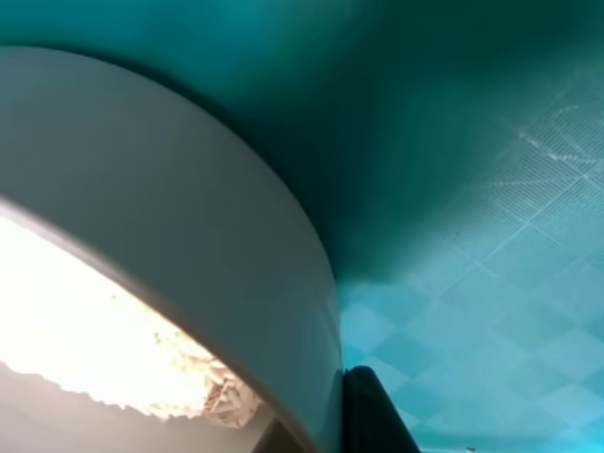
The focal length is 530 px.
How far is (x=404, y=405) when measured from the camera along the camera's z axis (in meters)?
0.132

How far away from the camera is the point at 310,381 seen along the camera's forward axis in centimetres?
7.4

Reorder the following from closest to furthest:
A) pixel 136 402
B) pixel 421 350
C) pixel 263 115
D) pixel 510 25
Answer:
pixel 510 25 < pixel 263 115 < pixel 421 350 < pixel 136 402

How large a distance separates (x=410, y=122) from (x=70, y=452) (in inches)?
4.71

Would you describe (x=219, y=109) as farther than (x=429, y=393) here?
No

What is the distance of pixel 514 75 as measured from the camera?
0.074 meters

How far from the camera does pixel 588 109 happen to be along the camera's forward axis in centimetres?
7.4

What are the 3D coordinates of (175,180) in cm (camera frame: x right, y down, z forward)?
(-1.7, -0.7, 7.5)

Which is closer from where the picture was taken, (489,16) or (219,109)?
(489,16)

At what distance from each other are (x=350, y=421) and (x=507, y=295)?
0.045 meters

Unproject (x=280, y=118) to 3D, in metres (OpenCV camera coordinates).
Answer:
(-0.003, -0.018, 0.090)

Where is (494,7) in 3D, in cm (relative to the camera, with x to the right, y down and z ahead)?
(2.7, -3.0, 6.9)

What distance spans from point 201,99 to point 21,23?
33 millimetres

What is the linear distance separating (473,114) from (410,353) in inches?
2.38

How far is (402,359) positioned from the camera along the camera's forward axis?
0.396 feet

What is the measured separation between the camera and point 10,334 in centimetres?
13.3

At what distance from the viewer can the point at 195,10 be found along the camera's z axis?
3.22 inches

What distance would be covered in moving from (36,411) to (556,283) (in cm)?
12.9

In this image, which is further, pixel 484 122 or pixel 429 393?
pixel 429 393

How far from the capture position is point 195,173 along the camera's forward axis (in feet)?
0.256

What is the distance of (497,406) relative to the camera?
122 mm

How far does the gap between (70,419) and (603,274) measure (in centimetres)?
13.1

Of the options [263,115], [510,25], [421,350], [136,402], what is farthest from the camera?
[136,402]
